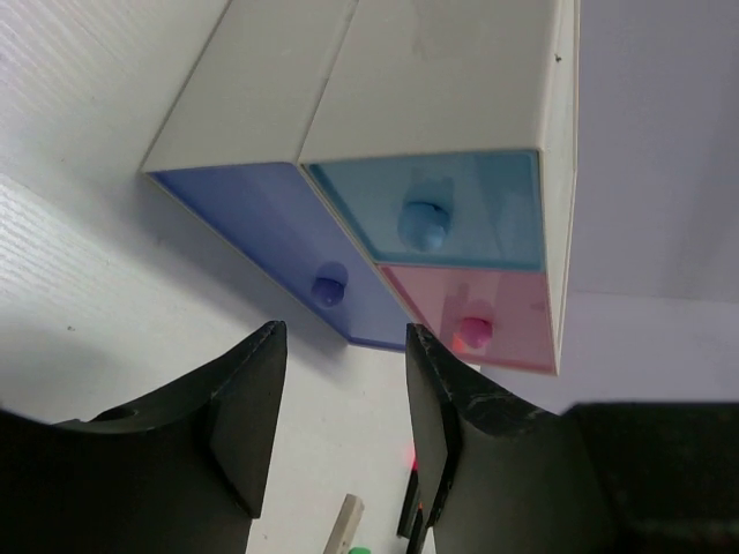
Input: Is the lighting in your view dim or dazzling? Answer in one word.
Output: Dim
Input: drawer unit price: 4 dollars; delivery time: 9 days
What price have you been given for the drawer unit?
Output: The drawer unit's price is 4 dollars.
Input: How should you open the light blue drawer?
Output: Grip its round knob and pull gently.
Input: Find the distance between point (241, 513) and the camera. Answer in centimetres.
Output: 9.9 centimeters, roughly.
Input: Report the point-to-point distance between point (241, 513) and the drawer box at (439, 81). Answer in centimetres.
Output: Roughly 13.5 centimeters.
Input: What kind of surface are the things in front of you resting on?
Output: They are resting on a pale, whitish surface.
